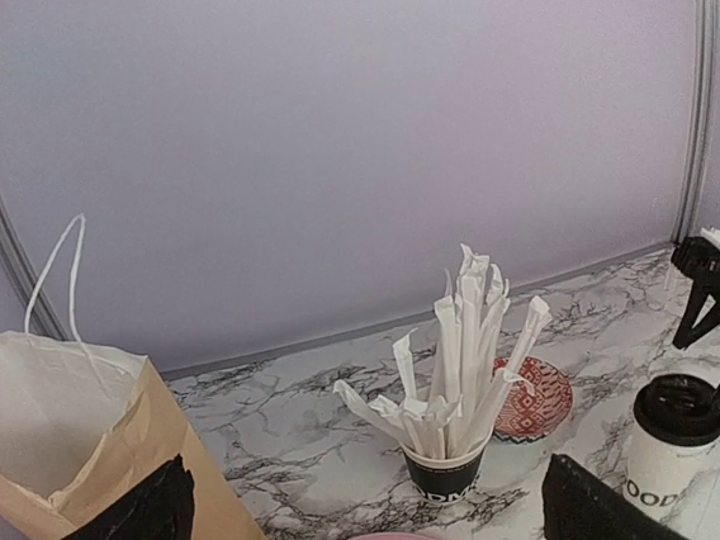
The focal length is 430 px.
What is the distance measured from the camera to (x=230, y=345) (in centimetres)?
63.9

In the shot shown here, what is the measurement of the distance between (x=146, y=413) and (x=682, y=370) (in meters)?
0.615

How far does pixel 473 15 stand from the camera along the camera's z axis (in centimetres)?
48.4

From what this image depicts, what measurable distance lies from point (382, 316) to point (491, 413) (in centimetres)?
37.0

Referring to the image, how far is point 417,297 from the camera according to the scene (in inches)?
26.46

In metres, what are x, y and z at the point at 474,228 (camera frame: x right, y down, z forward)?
(0.175, -0.063, 0.636)

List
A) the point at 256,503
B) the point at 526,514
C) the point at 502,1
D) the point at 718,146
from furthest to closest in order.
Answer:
the point at 718,146, the point at 502,1, the point at 256,503, the point at 526,514

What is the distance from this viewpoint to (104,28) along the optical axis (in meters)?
0.398

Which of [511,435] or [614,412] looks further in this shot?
[614,412]

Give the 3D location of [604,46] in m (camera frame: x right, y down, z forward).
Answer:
(0.382, -0.350, 0.533)

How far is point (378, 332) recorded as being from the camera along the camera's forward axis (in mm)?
644

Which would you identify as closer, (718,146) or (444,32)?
(444,32)

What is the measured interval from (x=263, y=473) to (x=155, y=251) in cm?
32.5

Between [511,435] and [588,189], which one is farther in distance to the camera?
[588,189]

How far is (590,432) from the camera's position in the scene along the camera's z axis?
0.421 meters

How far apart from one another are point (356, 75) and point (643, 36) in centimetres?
50.2

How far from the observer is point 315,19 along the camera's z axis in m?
0.454

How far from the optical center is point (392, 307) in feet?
2.197

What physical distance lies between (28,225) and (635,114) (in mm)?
976

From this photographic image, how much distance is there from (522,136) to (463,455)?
1.513 ft

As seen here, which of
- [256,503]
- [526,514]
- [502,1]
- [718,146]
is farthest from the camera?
[718,146]

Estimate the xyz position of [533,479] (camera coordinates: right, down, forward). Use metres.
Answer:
(0.182, 0.221, 0.389)

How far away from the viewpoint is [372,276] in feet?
2.088
